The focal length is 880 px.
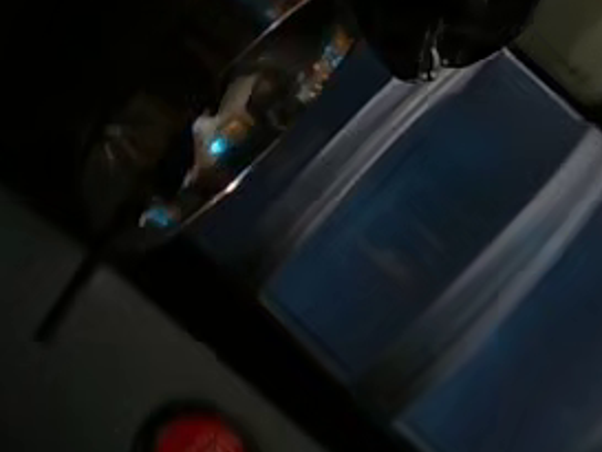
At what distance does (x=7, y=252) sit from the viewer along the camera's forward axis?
0.329 metres

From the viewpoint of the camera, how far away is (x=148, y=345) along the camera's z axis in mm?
335

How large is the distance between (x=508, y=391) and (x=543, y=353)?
2.7 centimetres

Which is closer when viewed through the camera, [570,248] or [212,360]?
[212,360]

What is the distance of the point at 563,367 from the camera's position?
0.441 metres

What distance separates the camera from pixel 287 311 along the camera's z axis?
0.507 m

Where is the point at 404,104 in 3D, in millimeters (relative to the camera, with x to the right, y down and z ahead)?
(54, -64, 457)

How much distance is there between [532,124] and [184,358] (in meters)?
0.251

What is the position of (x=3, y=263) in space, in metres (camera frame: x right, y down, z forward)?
(-0.107, 0.013, 0.325)

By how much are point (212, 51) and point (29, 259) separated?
0.334 ft

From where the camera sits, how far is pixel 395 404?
1.564 ft

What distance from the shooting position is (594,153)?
0.474 meters

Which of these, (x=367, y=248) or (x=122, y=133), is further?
(x=367, y=248)

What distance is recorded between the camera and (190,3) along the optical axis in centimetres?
33.1

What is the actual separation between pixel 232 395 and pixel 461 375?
0.541 ft

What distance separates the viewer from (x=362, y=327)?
1.602ft

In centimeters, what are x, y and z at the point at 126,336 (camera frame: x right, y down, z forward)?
(-6.4, 4.1, 33.3)

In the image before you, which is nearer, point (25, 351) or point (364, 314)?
point (25, 351)

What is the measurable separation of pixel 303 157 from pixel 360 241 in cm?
6.2

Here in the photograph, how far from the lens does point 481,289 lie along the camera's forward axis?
45.4 cm

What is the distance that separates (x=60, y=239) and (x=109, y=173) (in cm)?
3.2
